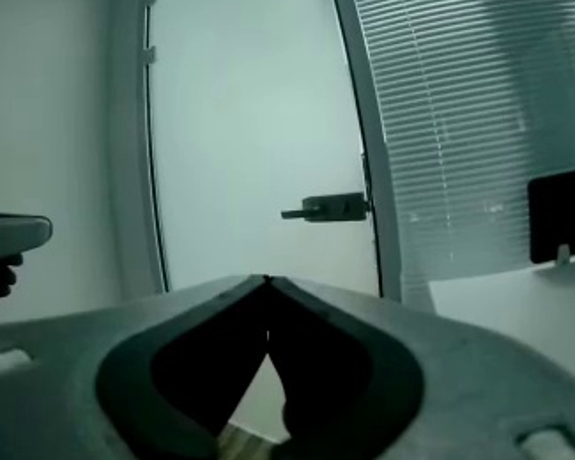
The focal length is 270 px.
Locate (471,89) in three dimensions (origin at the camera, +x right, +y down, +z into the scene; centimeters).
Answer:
(52.7, -35.3, 59.4)

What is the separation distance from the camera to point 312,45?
0.702 metres

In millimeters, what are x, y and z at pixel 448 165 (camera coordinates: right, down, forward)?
(448, -154, 671)

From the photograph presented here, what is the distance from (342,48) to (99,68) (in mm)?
1179

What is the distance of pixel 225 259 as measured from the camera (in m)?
0.992

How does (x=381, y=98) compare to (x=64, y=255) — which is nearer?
(x=381, y=98)

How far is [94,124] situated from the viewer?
39.96 inches

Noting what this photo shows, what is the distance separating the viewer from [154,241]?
1.098 m

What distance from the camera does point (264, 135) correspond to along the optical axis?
2.724 feet

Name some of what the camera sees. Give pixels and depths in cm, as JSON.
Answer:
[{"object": "handle", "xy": [326, 209], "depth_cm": 69.3}]

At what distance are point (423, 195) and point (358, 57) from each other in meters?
0.448

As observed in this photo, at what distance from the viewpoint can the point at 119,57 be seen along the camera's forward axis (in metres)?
0.977

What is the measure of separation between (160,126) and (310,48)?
27.28 inches

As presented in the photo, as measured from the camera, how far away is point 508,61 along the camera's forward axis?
533 mm

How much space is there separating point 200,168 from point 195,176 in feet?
0.123

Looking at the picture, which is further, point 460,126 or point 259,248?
point 259,248

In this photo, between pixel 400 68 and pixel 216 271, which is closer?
pixel 400 68

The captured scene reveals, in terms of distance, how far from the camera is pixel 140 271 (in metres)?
1.172
